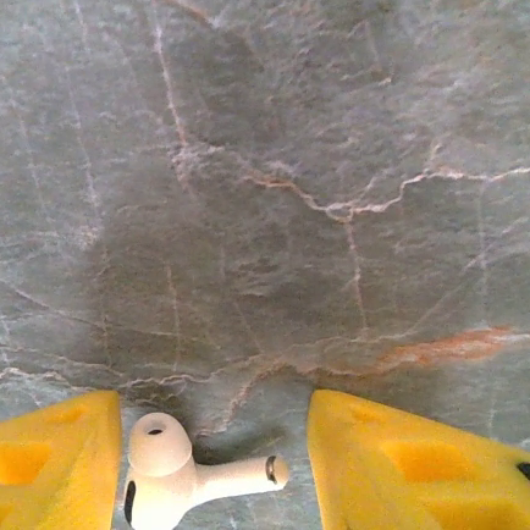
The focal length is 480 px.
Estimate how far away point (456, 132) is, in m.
0.07
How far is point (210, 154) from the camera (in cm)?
7.5
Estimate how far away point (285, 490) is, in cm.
10.2
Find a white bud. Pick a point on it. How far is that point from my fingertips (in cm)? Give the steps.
Where the fingertips would meet: pixel (216, 412), depth: about 9.3 cm
White bud: pixel (186, 475), depth: about 9.5 cm
Forward = object depth - fingertip depth = 9.5 - 9.3 = 0.2 cm
Right of the fingertips: about -0.6 cm
Down from the fingertips: about 1.3 cm
Total distance = sqrt(forward^2 + right^2 + down^2) = sqrt(0.2^2 + (-0.6)^2 + 1.3^2) = 1.4 cm
